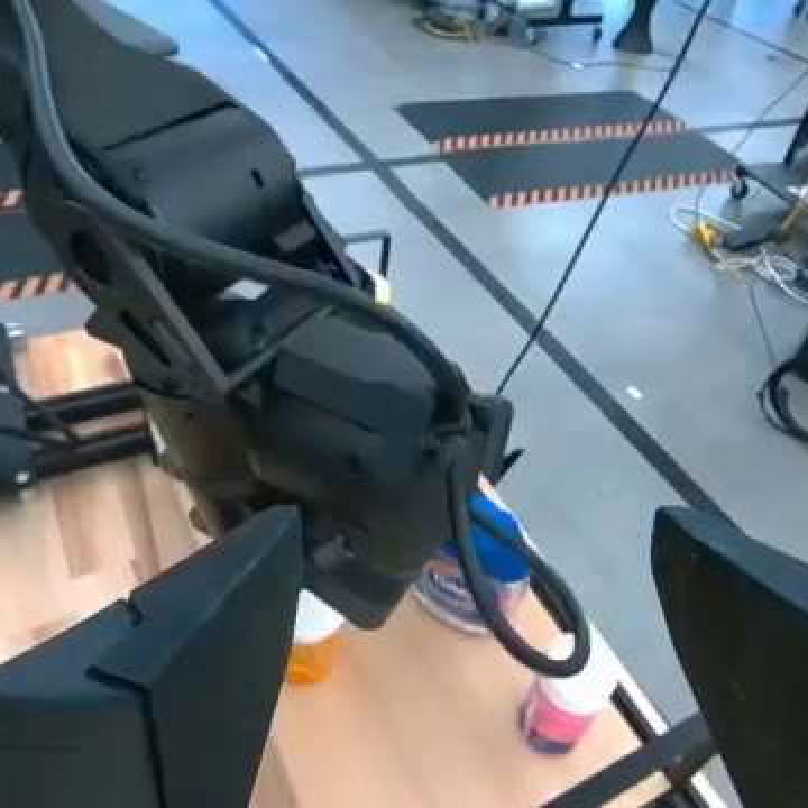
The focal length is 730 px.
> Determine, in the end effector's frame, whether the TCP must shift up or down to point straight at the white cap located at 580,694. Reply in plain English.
It's down.
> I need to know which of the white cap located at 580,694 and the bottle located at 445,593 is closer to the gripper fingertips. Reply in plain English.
It would be the white cap.
